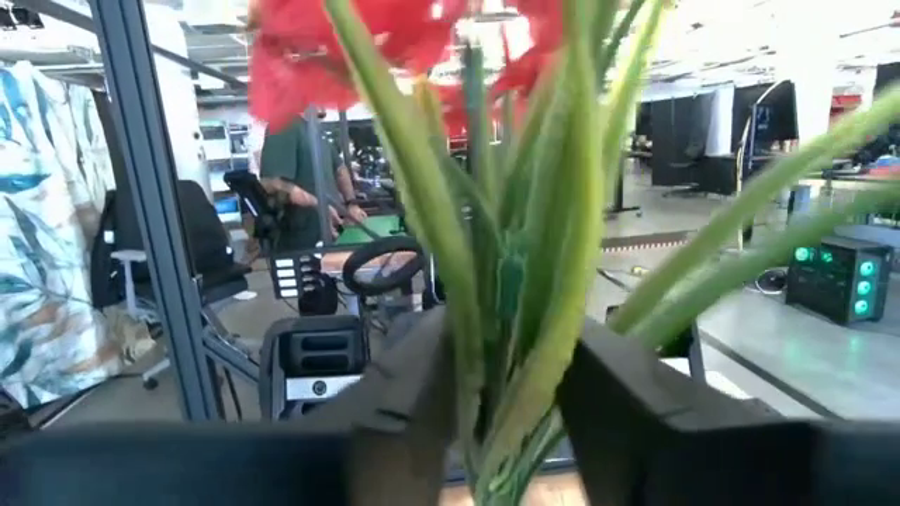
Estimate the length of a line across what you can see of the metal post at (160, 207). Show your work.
Actual span ≈ 4.2 cm
Endpoints: (135, 213), (177, 204)
Span in pixels = √((177 - 135)² + (213 - 204)²) = 43 px
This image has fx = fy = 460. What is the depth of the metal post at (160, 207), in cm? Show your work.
Depth = focal length · actual span / span in pixels = 460 · 4.2 / 43 = 44.9 cm
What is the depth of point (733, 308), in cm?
306.7
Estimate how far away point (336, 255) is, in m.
1.926
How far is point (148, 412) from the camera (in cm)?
240.3
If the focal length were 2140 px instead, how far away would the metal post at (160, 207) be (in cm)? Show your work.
Depth = focal length · actual span / span in pixels = 2140 · 4.2 / 43 = 209.0 cm
